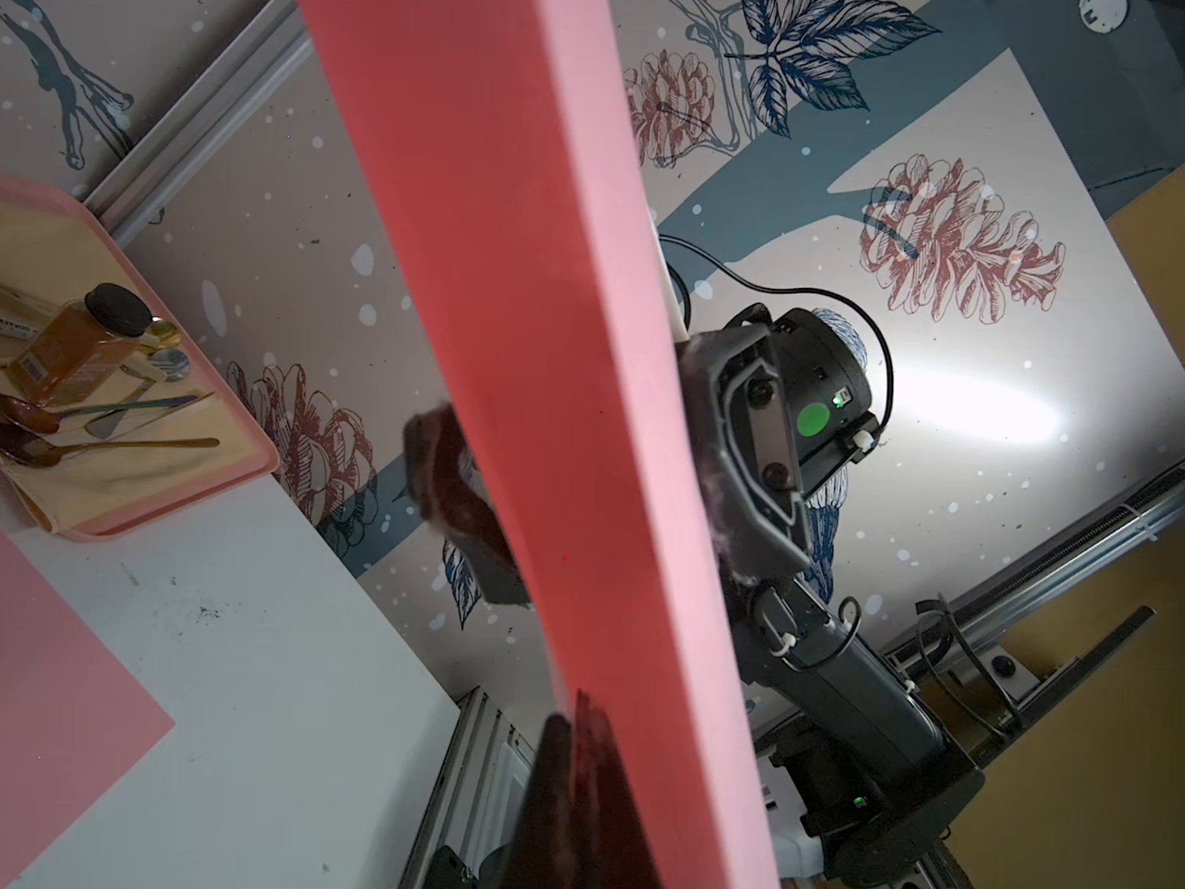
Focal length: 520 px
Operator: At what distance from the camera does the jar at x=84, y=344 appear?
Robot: Estimated at 42.1 cm.
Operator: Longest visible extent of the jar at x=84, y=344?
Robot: 11.6 cm end to end.
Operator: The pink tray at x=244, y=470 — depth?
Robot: Somewhere near 58.9 cm.
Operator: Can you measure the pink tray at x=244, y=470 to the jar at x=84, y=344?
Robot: It's about 20.0 cm.
